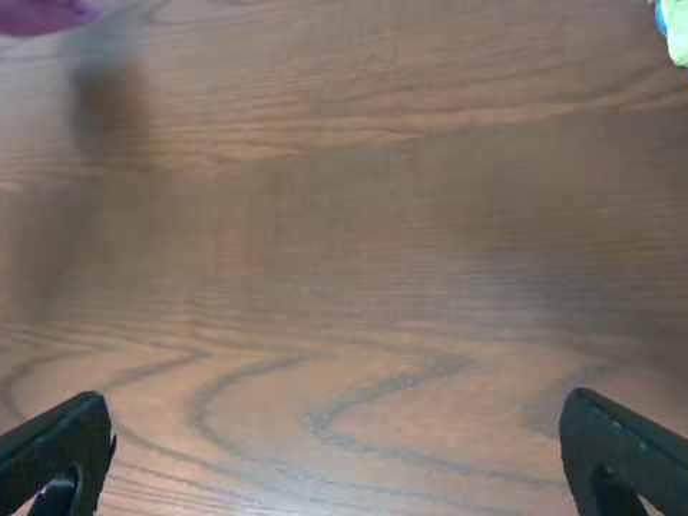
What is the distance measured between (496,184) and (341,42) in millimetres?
221

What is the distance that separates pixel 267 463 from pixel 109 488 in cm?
12.9

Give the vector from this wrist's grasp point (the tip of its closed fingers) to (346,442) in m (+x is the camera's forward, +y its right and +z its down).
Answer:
(0.204, 0.005, 0.084)

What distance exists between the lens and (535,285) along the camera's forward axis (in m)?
0.303

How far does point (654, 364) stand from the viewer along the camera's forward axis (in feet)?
0.871

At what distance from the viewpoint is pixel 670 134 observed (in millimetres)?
316

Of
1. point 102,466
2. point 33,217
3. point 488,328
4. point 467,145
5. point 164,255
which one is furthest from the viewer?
point 33,217

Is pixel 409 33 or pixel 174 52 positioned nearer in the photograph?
pixel 409 33

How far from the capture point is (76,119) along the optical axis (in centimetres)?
53.7

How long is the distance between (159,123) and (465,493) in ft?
1.445

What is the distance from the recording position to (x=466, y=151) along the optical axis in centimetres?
35.8

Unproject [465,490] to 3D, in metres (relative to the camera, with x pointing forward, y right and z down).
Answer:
(0.268, 0.069, 0.133)

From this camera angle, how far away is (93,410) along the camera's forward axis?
8.9 cm

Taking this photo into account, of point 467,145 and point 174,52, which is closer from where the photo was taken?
point 467,145

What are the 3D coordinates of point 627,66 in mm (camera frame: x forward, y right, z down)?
(345, 208, -141)

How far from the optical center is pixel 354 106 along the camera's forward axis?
41.1 cm

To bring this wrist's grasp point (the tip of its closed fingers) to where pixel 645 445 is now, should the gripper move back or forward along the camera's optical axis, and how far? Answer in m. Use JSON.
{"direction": "back", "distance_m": 0.023}

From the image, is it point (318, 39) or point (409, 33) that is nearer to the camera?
point (409, 33)

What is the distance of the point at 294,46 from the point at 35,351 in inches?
15.08

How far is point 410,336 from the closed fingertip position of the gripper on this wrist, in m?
0.225

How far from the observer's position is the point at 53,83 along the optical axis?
1.922ft

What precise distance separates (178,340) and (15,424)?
16.7 cm

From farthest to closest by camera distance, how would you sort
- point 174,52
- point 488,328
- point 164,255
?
point 174,52 → point 164,255 → point 488,328

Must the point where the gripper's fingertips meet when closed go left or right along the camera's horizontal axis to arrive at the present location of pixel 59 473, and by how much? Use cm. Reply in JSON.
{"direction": "left", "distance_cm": 4.6}

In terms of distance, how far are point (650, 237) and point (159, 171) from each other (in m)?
0.413

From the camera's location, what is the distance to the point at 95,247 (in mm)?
441

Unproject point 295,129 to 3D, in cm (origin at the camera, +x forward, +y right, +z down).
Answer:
(42.1, -4.4, -11.7)
